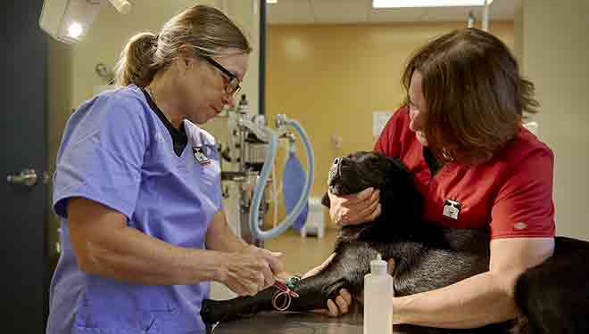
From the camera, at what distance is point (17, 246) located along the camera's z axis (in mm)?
2371

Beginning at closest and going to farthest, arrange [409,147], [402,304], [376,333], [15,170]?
[376,333], [402,304], [409,147], [15,170]

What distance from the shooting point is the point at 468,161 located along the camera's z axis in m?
1.07

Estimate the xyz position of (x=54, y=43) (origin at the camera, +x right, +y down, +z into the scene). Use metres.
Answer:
(-1.04, -0.54, 2.48)

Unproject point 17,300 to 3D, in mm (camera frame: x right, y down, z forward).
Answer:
(-1151, 556, 2377)

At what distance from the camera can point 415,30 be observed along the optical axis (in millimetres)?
5879

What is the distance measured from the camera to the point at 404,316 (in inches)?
40.5

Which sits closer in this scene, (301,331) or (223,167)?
(301,331)

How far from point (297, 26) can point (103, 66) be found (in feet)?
12.4

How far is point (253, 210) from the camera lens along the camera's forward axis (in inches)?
84.5

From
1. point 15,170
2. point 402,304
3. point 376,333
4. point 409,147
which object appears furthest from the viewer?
point 15,170

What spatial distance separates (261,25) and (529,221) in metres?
2.25

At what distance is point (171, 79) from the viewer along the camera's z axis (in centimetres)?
105

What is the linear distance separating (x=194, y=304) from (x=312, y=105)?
16.5ft

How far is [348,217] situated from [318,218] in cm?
422

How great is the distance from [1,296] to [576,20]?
2.77 metres

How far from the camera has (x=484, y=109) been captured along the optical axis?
3.32ft

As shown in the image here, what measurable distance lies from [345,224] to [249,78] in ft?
5.76

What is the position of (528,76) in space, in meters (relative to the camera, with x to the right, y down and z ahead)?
(1.08, -0.42, 2.65)

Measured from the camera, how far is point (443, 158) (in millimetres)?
1159

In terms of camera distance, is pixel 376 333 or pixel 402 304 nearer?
pixel 376 333

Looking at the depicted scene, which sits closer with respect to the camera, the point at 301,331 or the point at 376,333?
the point at 376,333

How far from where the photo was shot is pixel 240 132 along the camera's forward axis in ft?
8.22
